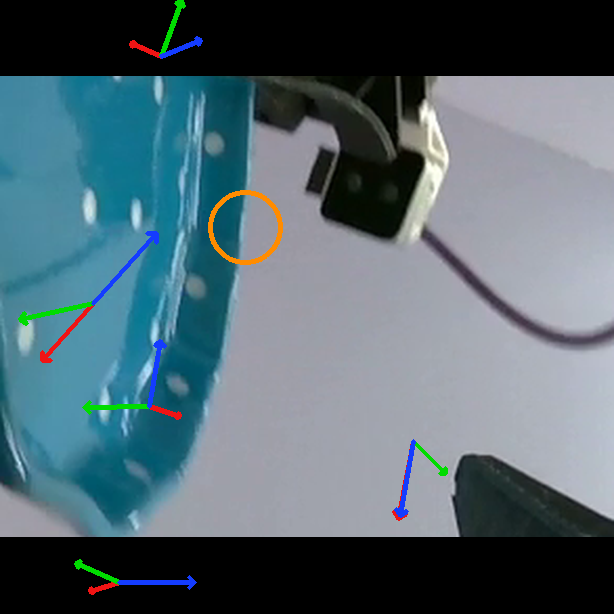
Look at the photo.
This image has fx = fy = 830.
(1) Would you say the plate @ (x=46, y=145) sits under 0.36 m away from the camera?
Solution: yes
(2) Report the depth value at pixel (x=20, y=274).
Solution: roughly 0.152 m
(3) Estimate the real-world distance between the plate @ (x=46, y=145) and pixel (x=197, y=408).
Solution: roughly 0.088 m
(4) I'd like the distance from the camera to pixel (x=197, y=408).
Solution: roughly 0.223 m
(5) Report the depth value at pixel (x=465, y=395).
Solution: roughly 0.829 m
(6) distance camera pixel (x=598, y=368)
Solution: roughly 0.892 m
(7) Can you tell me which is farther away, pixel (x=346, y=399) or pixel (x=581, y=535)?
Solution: pixel (x=346, y=399)
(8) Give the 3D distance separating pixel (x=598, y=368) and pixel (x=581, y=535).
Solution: roughly 0.835 m
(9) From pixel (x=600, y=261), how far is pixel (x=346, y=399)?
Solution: roughly 0.348 m
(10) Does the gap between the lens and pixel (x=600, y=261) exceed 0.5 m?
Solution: yes
